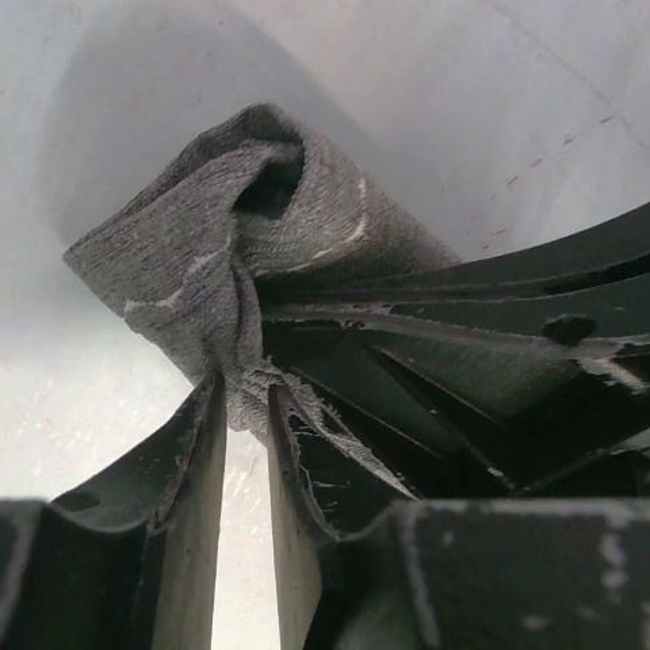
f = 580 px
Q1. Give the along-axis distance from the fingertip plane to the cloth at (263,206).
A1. 2.2 centimeters forward.

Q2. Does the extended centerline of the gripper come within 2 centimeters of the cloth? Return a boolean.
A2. False

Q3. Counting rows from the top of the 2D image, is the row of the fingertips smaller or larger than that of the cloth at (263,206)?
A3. Larger.

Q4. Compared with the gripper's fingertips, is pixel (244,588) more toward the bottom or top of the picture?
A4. Bottom.

